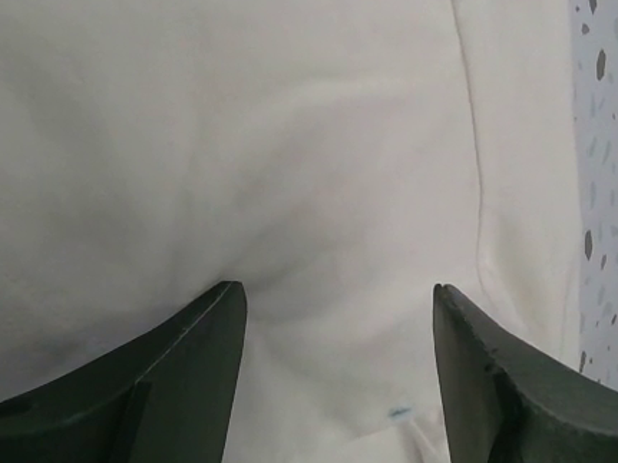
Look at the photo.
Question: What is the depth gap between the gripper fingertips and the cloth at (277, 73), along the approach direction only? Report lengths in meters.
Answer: About 0.053 meters.

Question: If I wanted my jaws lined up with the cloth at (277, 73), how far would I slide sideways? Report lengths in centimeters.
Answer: Left by 1.7 centimeters.

